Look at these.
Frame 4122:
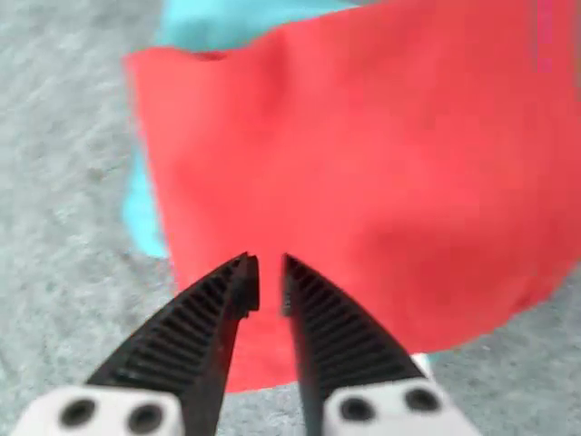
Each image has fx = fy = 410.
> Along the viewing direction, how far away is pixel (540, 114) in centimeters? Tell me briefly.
The range from the camera to pixel (540, 114) is 17.9 cm.
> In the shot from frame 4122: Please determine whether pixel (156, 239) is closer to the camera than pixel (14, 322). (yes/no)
Yes.
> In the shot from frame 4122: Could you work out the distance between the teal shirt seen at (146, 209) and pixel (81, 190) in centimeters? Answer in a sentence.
The teal shirt seen at (146, 209) and pixel (81, 190) sit about 5.5 cm from each other.
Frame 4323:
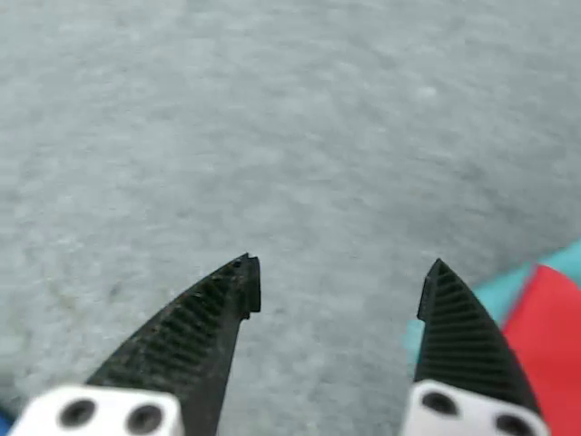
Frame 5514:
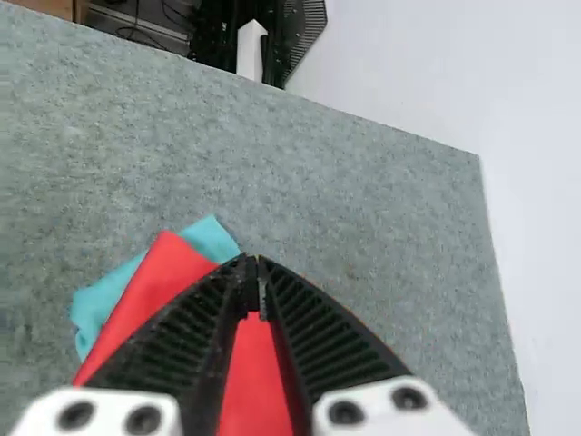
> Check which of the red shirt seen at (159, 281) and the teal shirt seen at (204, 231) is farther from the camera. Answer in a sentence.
Of the red shirt seen at (159, 281) and the teal shirt seen at (204, 231), the more remote from the camera is the teal shirt.
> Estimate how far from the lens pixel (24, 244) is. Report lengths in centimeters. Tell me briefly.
In camera coordinates, pixel (24, 244) has a depth of 29.8 cm.
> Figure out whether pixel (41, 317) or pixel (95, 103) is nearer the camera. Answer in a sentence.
From the camera's viewpoint, the closer of pixel (95, 103) and pixel (41, 317) is pixel (41, 317).
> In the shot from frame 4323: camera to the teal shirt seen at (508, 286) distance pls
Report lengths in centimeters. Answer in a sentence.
The teal shirt seen at (508, 286) lies at roughly 22.6 cm from the camera.
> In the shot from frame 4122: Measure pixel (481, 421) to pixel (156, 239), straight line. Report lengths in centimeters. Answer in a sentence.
Taking depth into account, pixel (481, 421) and pixel (156, 239) are 20.4 cm apart.
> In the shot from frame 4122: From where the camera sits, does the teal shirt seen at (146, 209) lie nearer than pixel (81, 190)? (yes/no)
Yes.
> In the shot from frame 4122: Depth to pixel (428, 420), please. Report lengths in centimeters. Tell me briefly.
Pixel (428, 420) appears at a camera distance of 7.2 cm.
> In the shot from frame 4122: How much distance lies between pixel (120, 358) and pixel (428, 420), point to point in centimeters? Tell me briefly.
The distance separating pixel (120, 358) and pixel (428, 420) is roughly 6.2 cm.
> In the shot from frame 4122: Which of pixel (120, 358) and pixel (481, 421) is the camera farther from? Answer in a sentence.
Of pixel (120, 358) and pixel (481, 421), the camera is farther from pixel (481, 421).
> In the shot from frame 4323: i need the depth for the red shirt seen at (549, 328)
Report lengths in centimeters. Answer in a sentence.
From the look of it, the red shirt seen at (549, 328) is 20.0 cm from the camera.
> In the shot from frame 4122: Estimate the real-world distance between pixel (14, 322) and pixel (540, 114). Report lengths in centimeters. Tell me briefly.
Straight-line distance, pixel (14, 322) to pixel (540, 114): 29.4 cm.
